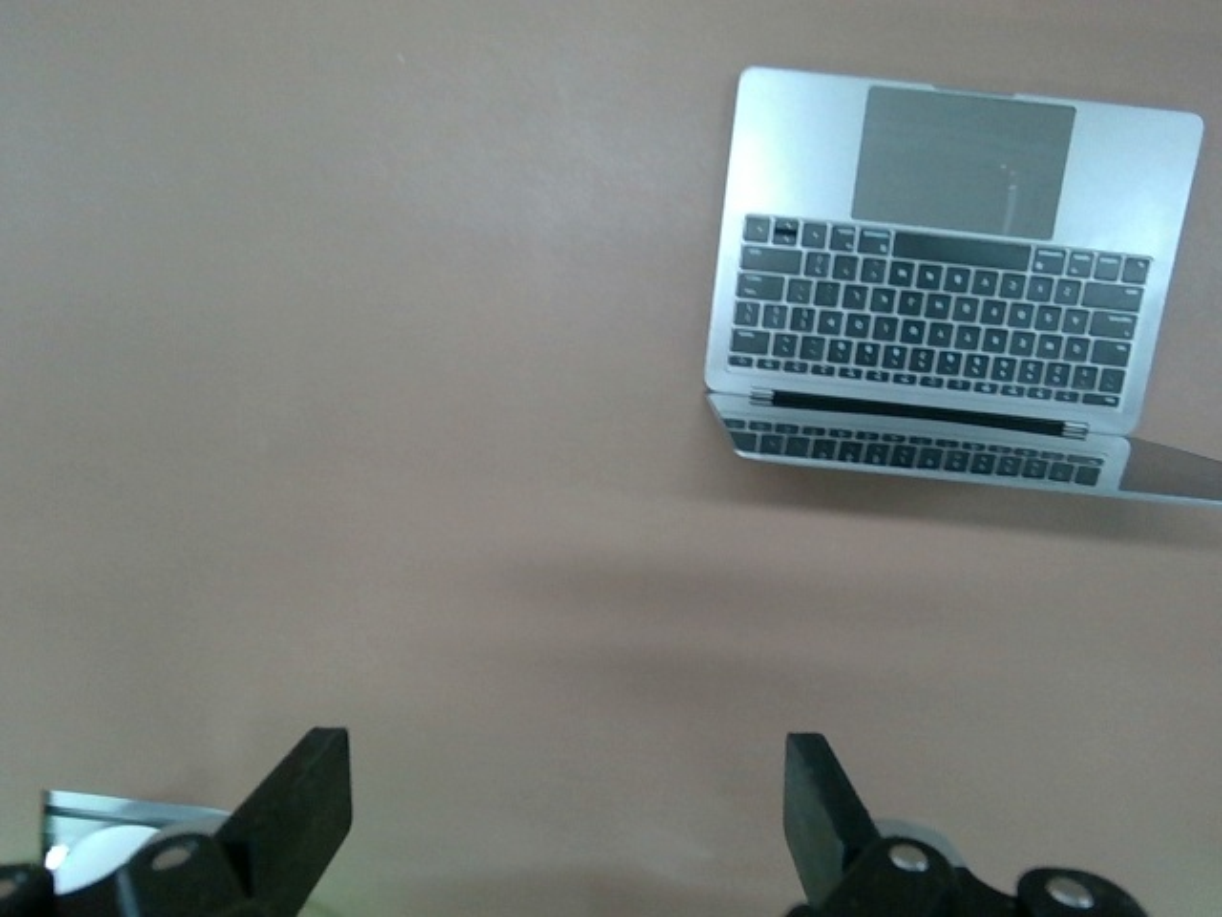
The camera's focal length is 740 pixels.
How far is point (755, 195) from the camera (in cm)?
48.8
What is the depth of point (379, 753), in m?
0.568
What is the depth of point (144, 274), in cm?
51.2
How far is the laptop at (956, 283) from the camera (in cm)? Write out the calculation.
Physical size ≈ 30.2 cm
Endpoints: (718, 259), (1164, 304)
Size in the image = √((1164 - 718)² + (304 - 259)²) = 448 px
Depth = focal length · physical size / size in the image = 740 · 30.2 / 448 = 49.9 cm
